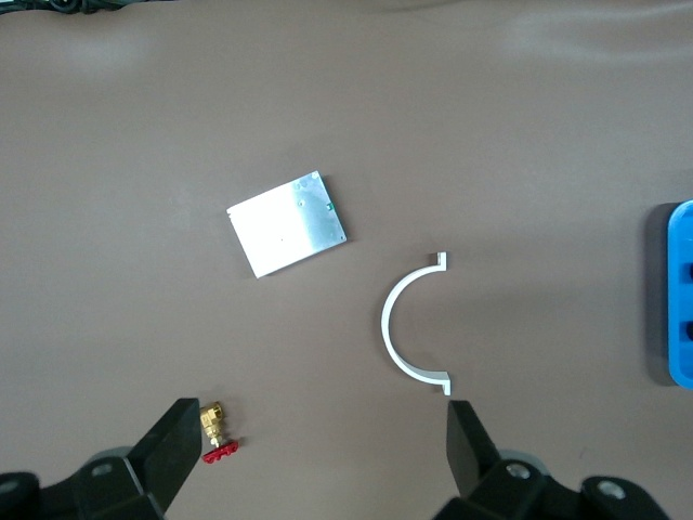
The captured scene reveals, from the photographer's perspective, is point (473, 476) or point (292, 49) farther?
point (292, 49)

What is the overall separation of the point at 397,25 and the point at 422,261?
324mm

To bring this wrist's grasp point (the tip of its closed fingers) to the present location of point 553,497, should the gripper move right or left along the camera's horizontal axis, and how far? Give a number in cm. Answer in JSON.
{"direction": "right", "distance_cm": 6.0}

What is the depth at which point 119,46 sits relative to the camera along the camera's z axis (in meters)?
0.567

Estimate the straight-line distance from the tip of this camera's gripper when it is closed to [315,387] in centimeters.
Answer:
45.9

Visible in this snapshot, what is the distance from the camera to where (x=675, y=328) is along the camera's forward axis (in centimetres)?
57.1

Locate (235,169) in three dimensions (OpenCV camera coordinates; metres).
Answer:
(-0.159, -0.132, 0.581)

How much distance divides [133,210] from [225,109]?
19.0cm

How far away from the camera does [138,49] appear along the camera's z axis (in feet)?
1.862

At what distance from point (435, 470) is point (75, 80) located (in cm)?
75.2

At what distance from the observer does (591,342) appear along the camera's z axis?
604mm

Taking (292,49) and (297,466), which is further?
(297,466)

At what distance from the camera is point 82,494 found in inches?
3.78

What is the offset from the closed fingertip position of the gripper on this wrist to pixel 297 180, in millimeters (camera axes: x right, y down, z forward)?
(-58, -171, 381)

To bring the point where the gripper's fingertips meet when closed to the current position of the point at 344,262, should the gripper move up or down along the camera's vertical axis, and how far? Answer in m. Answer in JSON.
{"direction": "up", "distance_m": 0.065}

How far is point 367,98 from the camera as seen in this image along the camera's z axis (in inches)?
22.63

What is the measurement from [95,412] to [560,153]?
761 mm

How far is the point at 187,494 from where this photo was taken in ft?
2.032

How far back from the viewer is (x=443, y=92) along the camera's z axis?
0.575 meters

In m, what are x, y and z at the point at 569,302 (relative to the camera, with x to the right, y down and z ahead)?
(0.314, 0.055, 0.599)

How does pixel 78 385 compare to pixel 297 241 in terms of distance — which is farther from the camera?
pixel 78 385

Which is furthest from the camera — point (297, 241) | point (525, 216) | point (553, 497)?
point (525, 216)

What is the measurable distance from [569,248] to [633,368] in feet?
0.669

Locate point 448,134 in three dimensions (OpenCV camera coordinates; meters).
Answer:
(0.137, -0.179, 0.579)

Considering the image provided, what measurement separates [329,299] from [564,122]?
0.410 metres

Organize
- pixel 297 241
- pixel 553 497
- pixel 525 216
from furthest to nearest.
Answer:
pixel 525 216 → pixel 297 241 → pixel 553 497

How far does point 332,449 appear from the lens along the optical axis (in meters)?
0.614
